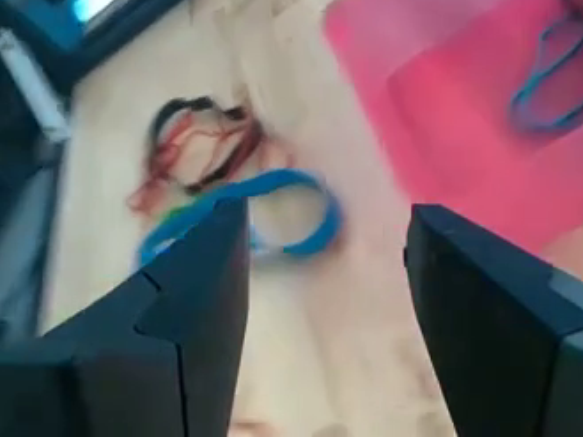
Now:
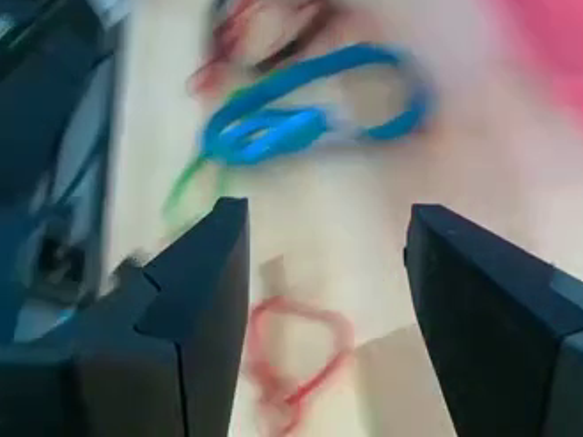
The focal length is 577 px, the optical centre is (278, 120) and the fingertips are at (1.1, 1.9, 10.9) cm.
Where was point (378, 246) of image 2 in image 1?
[297, 356]
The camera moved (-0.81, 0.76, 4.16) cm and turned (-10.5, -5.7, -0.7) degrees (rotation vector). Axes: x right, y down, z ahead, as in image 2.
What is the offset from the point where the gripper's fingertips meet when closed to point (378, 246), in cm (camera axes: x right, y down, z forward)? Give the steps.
Match in image 1: (297, 356)
Lens distortion: small
With the camera's turn undone = (297, 356) rotated by (10.5, 5.7, 0.7) degrees = (350, 242)
Parallax in x = 350 - 378 = -28 px
Pixels from centre = 350 - 278 = 72 px
Depth = (focal length * move right - pixels from centre * move ahead) / parallax = (577 * (-0.81) - 72 * 4.16) / (-28) = (-467.37 - 299.52) / (-28) = -766.89 / (-28) = 27.4 cm
Right of the camera = (x - centre x) * depth / focal length = (378 - 278) * 27.4 / 577 = 4.7 cm
Down from the camera = (y - centre y) * depth / focal length = (246 - 120) * 27.4 / 577 = 6.0 cm
Offset = (right, down, depth) - fingertips = (4.7, 6.0, 27.4) - (1.1, 1.9, 10.9) = (3.6, 4.1, 16.5) cm
If I closed now, would that point be between the fingertips? no
